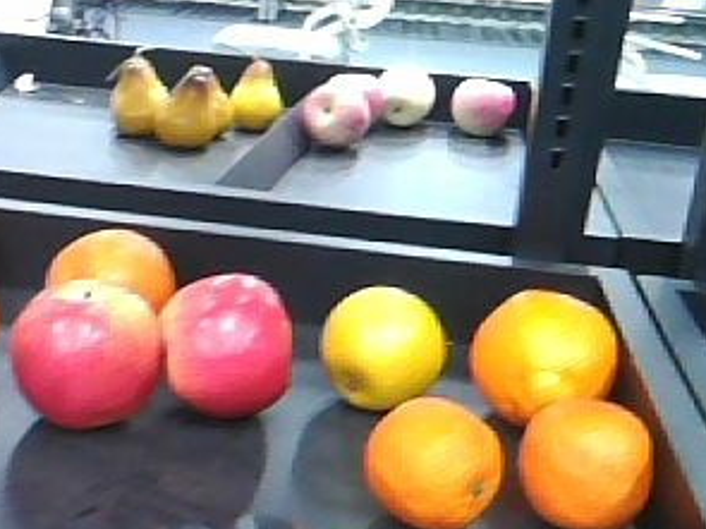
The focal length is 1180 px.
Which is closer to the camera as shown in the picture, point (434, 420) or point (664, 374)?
point (434, 420)

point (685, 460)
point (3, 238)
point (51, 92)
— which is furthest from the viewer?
point (51, 92)

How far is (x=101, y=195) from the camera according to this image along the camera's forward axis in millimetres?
1046

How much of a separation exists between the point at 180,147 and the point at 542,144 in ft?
2.068

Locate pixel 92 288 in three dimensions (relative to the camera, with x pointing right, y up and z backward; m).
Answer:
(-0.166, -0.015, -0.741)

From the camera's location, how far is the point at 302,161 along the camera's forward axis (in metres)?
1.458

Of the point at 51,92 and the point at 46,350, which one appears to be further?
the point at 51,92

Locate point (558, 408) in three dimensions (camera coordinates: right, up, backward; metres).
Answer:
(0.117, -0.083, -0.694)

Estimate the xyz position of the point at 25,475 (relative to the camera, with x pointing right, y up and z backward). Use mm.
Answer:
(-192, -124, -675)

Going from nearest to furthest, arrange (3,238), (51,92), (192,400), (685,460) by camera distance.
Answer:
1. (685,460)
2. (192,400)
3. (3,238)
4. (51,92)

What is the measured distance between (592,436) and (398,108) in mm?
1012

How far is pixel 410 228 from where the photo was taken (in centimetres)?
103.5

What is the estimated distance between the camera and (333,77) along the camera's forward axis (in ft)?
5.577

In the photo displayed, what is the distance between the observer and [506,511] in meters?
0.702

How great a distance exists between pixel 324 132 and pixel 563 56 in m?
0.618

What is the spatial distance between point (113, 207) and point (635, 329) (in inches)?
18.45

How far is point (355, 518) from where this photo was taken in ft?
2.210

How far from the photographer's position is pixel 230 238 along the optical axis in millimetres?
941

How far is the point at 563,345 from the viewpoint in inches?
30.83

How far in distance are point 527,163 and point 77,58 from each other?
96.8 cm

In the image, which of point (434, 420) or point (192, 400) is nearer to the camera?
point (434, 420)

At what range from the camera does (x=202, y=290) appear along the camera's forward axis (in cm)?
75.3

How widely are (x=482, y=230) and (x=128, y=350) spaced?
401 mm
